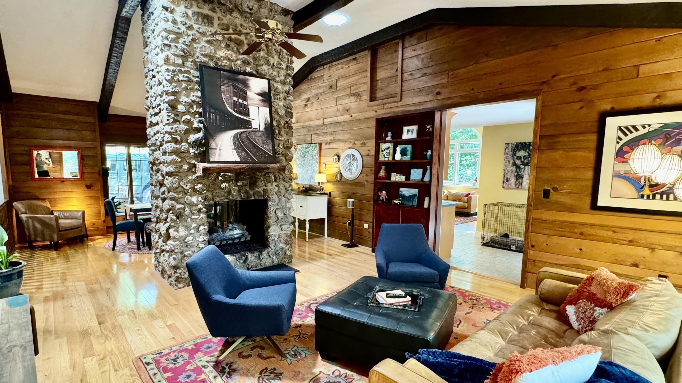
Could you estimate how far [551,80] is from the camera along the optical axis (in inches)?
142

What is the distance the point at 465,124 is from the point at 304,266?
208 inches

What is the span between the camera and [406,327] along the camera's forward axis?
2038 mm

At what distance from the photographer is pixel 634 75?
3170 mm

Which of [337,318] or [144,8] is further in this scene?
[144,8]

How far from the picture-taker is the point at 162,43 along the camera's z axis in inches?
138

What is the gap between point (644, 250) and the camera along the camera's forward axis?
3.18m

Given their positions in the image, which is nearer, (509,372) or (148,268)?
(509,372)

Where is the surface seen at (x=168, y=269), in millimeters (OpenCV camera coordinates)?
(-2077, 944, 3690)

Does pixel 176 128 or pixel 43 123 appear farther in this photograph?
pixel 43 123

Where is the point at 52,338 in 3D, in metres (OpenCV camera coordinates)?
(-2.38, 1.21, 2.44)

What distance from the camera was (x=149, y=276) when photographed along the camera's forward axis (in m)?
3.93

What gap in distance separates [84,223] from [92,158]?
1383 mm

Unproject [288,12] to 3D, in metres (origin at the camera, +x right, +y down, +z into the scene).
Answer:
(-0.73, -2.42, 4.44)

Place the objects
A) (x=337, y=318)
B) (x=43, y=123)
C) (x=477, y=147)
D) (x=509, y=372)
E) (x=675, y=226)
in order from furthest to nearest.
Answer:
(x=477, y=147), (x=43, y=123), (x=675, y=226), (x=337, y=318), (x=509, y=372)

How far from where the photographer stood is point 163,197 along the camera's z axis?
12.3 ft

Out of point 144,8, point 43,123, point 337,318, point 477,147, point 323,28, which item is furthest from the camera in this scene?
point 477,147

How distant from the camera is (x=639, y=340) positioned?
1.50 metres

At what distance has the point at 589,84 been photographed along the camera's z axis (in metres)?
3.39

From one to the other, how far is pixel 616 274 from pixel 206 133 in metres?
4.52

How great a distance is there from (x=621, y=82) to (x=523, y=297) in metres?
2.26

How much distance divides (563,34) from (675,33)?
2.67 ft

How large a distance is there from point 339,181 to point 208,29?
10.8 feet
